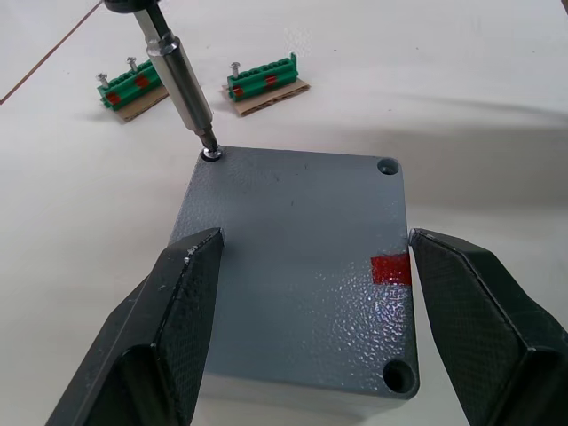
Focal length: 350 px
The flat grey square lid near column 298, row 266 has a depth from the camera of 0.094 m.
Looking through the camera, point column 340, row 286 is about 0.091 m away.
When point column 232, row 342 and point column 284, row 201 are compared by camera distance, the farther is point column 284, row 201.
